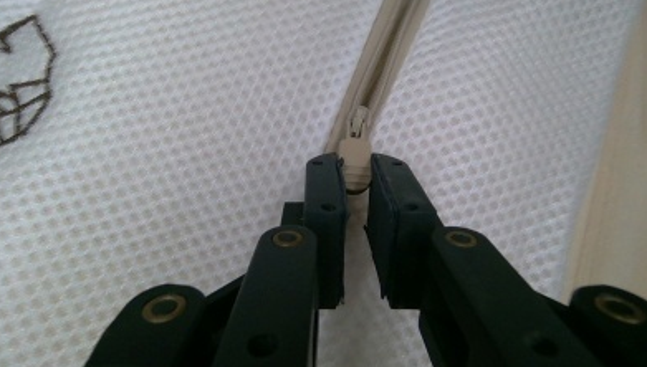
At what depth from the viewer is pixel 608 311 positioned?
2.15 inches

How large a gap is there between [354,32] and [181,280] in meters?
0.103

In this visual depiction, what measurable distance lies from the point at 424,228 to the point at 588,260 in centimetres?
8.3

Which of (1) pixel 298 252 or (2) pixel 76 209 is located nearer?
(1) pixel 298 252

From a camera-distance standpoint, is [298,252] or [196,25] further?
[196,25]

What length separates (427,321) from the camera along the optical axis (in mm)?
72

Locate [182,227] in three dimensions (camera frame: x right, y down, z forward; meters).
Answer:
(-0.045, 0.014, 0.116)

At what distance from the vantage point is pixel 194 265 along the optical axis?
0.374 ft

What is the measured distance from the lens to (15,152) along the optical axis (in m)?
0.119

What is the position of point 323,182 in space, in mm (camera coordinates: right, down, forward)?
(0, 0, 84)

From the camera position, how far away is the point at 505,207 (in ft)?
0.395

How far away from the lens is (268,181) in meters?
0.119

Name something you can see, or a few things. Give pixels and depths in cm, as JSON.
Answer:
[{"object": "dark line drawing", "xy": [12, 95], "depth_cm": 12.3}]

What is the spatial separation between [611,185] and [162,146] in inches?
6.10

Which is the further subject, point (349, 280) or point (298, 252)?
point (349, 280)

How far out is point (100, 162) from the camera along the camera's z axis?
0.119 m

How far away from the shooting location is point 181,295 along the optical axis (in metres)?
0.061
